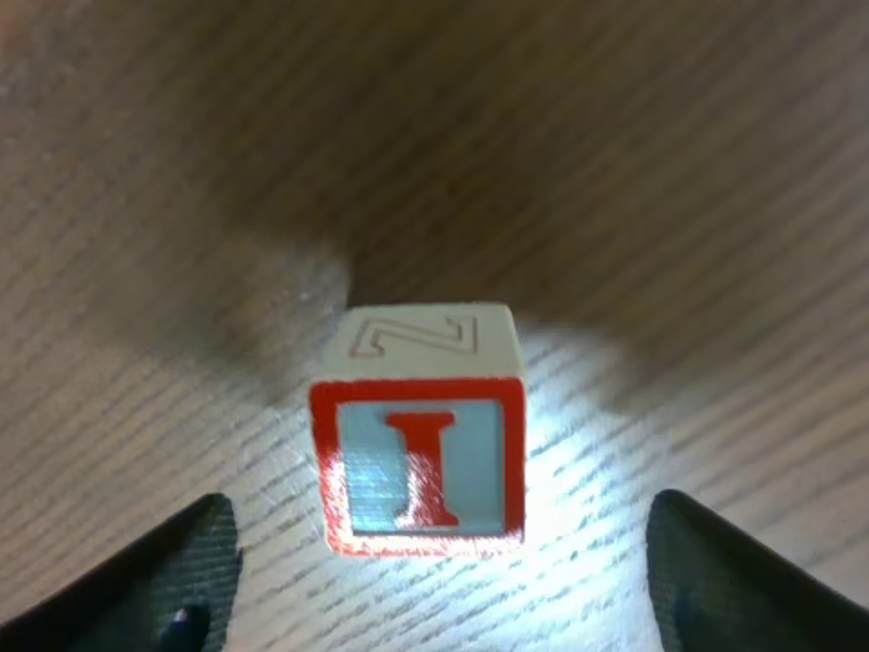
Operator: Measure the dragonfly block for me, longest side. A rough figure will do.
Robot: 40 millimetres
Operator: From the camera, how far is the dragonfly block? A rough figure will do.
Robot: 77 millimetres
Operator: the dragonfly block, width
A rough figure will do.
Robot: 28 millimetres
